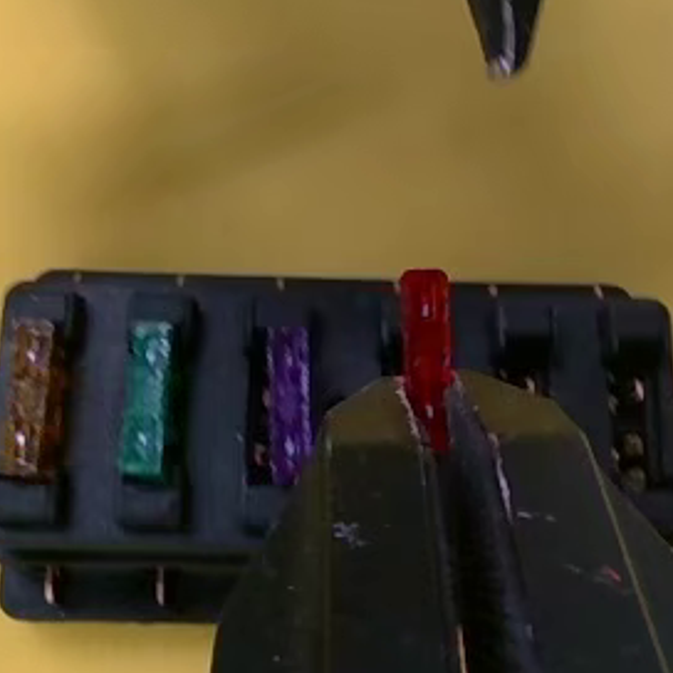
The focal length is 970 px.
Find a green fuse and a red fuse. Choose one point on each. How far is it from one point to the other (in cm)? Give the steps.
Green fuse: pixel (152, 350), depth ≈ 12.6 cm
Red fuse: pixel (426, 290), depth ≈ 11.0 cm
Gap across the image ≈ 3.5 cm
Depth gap = 12.6 - 11.0 = 1.6 cm
Total distance = √(gap across the image² + depth gap²) = √(3.5² + 1.6²) = 3.8 cm
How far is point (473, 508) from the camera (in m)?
0.07
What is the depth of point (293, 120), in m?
0.16
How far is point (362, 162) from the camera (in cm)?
15.8
